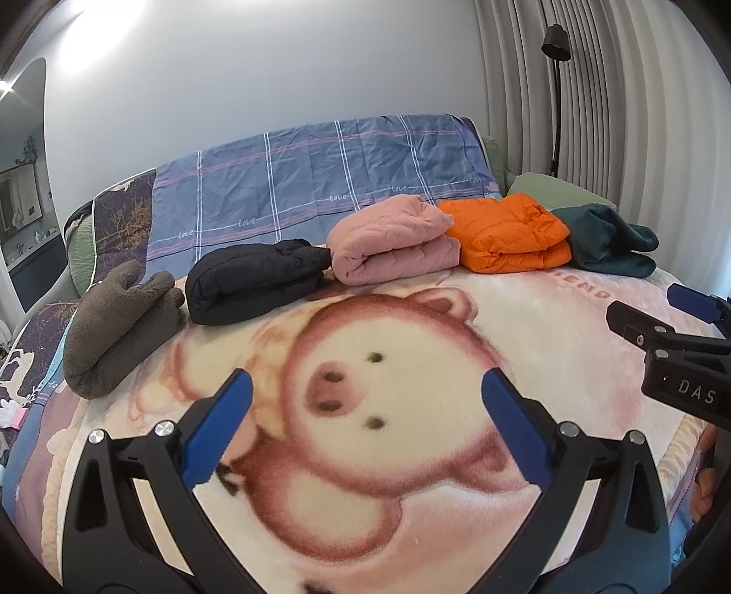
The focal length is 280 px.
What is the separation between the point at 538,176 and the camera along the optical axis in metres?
1.037

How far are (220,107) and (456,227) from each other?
1.164 meters

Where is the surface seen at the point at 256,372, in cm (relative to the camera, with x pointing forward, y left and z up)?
(28.1, 12.0, -8.9)

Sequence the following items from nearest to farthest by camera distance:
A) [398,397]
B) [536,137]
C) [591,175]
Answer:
1. [398,397]
2. [591,175]
3. [536,137]

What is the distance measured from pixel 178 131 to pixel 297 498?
1.405m

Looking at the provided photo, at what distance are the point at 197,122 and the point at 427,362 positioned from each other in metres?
1.340

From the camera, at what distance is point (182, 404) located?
243mm

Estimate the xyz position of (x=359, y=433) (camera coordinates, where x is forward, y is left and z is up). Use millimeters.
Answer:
(213, 6, -119)

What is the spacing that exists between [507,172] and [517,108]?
1.285 feet

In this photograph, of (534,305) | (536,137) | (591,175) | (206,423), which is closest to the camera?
(206,423)

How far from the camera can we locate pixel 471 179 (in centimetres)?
110.0

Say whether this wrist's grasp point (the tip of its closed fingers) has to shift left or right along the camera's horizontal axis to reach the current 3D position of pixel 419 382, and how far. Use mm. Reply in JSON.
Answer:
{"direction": "right", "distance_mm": 52}

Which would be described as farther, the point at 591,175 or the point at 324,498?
the point at 591,175

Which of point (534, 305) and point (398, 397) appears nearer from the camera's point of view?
point (398, 397)

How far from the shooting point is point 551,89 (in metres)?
0.848

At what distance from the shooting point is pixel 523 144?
3.882 feet

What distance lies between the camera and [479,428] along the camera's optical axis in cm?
20.6

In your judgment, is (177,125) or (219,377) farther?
(177,125)

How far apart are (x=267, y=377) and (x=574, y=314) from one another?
40.9 cm

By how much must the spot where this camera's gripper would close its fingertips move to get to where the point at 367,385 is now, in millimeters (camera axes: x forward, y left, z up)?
(131, -2, -56)

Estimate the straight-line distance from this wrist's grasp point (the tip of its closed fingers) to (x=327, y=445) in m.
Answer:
0.121

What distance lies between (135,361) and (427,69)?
5.459 feet

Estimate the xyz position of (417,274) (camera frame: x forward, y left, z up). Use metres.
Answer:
(0.445, -0.083, 0.026)

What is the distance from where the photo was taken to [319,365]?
11.43 inches

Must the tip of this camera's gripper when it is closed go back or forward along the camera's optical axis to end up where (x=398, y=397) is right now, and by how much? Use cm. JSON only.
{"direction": "forward", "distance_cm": 11.5}

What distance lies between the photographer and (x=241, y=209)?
0.963 meters

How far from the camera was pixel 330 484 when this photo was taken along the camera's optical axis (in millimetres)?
173
